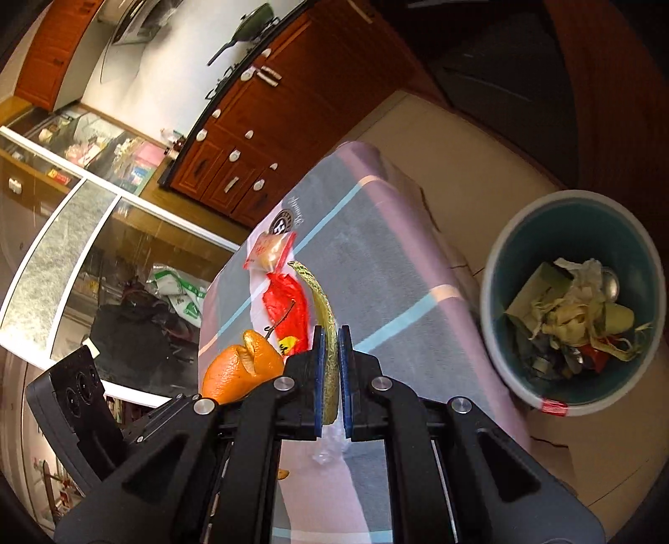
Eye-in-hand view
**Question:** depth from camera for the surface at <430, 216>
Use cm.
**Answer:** Relative to the camera, the surface at <430, 216> sits at a depth of 56.2 centimeters.

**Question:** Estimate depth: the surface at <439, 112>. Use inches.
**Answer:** The camera is separated from the surface at <439, 112> by 36.6 inches.

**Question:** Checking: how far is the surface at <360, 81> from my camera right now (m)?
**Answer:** From the viewpoint of this photo, the surface at <360, 81> is 1.049 meters away.

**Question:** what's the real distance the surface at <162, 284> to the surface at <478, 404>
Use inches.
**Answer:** Going straight from the surface at <162, 284> to the surface at <478, 404> covers 55.1 inches.

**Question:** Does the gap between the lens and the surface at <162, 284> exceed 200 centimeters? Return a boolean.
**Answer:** false

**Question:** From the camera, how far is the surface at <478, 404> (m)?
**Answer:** The range from the camera to the surface at <478, 404> is 0.157 meters.

